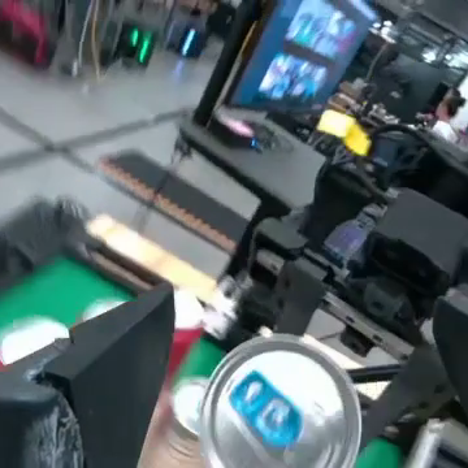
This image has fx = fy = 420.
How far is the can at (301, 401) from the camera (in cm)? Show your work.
Real size ≈ 5.2 cm
Endpoints: (204, 401), (358, 401)
Size in the image = 358 − 204 = 154 px
Distance from the camera = focal length × real size ÷ size in the image = 420 × 5.2 ÷ 154 = 14.2 cm
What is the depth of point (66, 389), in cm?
6.0
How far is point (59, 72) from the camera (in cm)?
374.4
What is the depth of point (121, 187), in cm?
270.6
